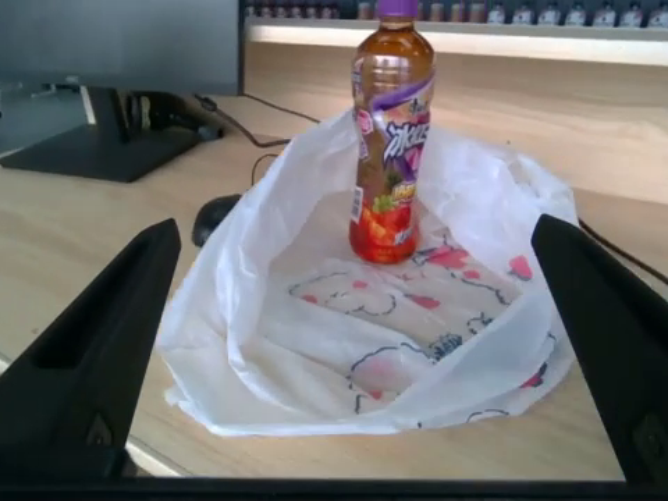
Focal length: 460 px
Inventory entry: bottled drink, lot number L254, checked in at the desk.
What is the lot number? L254
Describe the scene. A crumpled white plastic bag with red and dark printed drawings lies on a light wooden desk, with a purple-capped drink bottle standing upright at it. A dark monitor on a stand, a black mouse and some cables are behind it to the left. A shelf at the top holds a row of small containers.
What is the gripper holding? Nothing, it's open.
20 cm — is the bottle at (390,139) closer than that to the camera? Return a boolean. False
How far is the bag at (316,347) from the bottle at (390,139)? 17 cm
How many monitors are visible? There is one monitor, partly in view.
